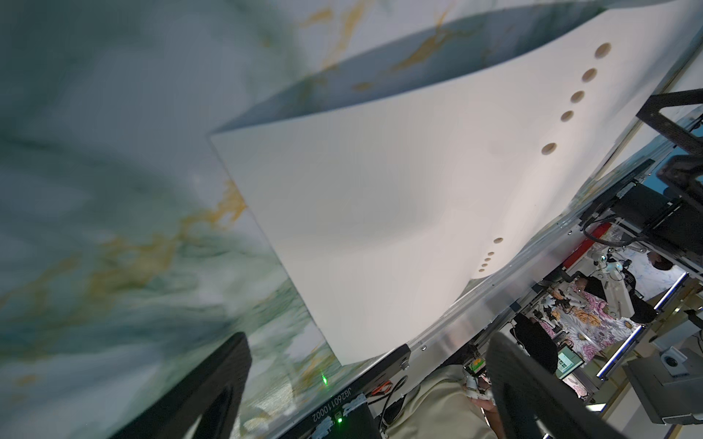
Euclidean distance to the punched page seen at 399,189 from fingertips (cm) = 5.8
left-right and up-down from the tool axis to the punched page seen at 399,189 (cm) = 1.4 to the right, then 5.1 up
